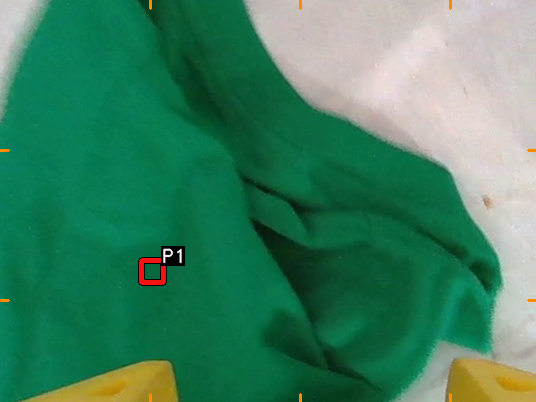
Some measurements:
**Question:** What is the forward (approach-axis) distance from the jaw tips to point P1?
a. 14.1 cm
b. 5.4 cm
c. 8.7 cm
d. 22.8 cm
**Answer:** c. 8.7 cm

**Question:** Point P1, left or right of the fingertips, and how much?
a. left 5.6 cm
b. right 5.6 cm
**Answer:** a. left 5.6 cm

